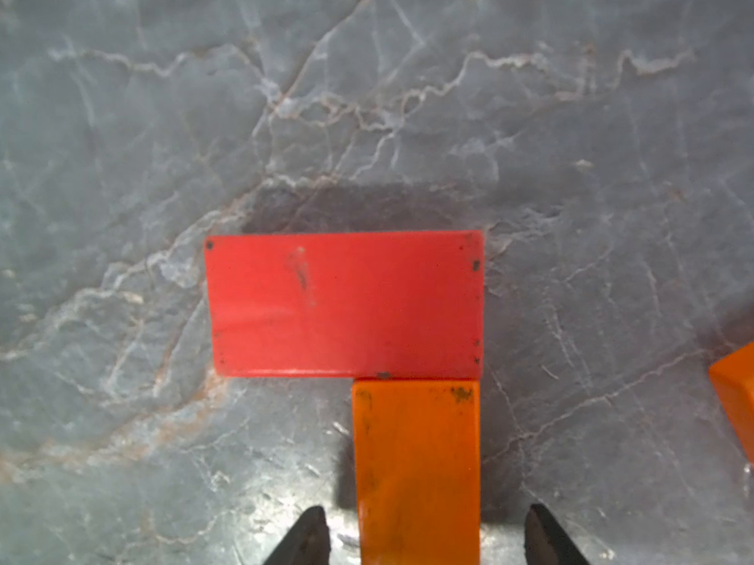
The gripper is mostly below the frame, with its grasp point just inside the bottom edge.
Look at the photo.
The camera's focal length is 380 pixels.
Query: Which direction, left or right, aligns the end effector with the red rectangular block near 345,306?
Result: Left.
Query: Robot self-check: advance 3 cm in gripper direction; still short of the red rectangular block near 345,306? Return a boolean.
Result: False
